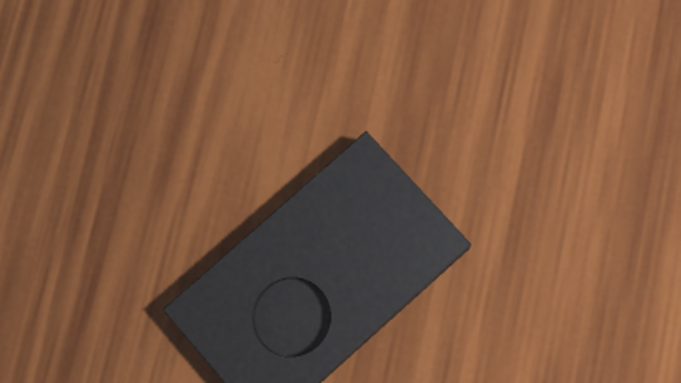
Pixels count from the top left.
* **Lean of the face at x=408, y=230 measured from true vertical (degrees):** 90 deg
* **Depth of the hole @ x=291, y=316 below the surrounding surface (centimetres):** 0.3 centimetres
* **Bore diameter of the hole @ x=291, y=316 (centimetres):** 2.0 centimetres
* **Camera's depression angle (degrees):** 75 deg
